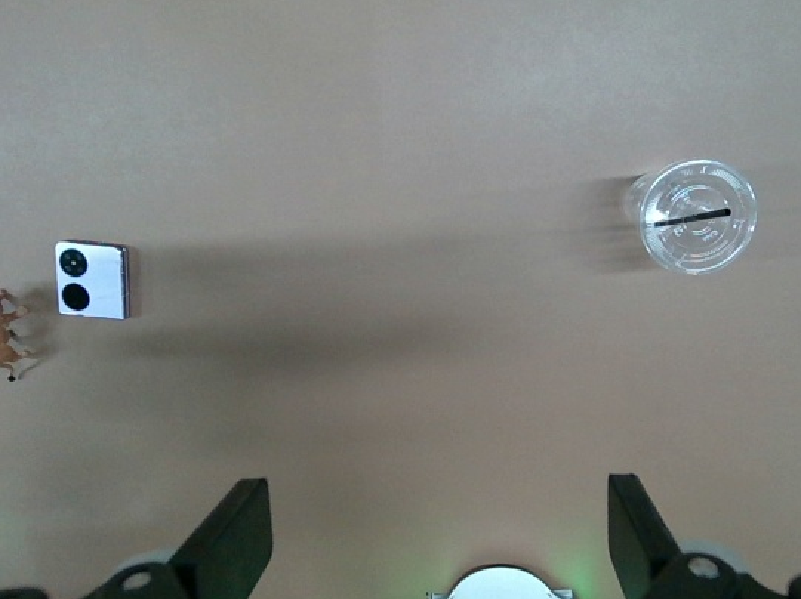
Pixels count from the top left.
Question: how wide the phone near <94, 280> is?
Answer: 8.2 cm

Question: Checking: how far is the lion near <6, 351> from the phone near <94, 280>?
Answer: 13.5 cm

